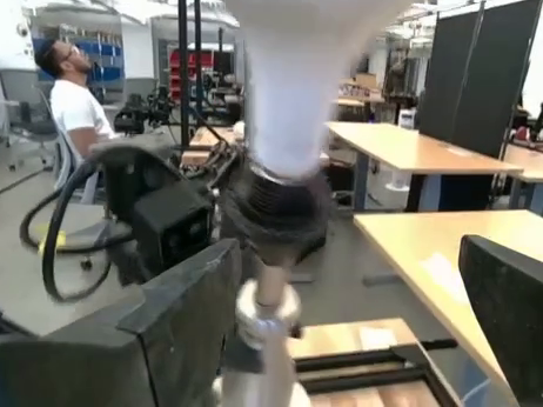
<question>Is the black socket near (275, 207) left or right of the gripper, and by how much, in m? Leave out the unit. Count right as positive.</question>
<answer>-0.030</answer>
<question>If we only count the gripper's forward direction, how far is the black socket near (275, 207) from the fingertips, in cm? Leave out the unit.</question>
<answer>6.6</answer>
